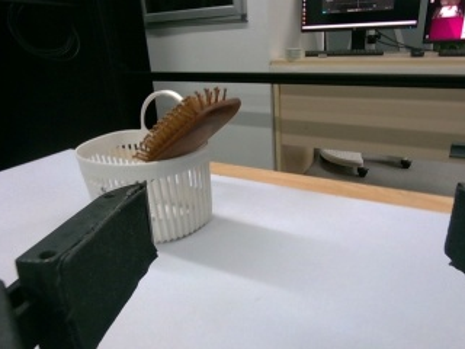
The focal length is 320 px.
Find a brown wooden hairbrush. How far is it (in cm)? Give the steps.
Pixel: (191, 122)
Endpoints: (171, 111), (202, 144)
Apparent size = √((202 − 171)² + (144 − 111)²) = 45 px
Real size ≈ 4.4 cm
Distance = focal length × real size ÷ apparent size = 320 × 4.4 ÷ 45 = 31.3 cm
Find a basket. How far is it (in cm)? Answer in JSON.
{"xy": [176, 176], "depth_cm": 33.6}
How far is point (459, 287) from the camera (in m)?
0.279
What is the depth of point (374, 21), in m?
1.581
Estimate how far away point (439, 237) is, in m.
0.349
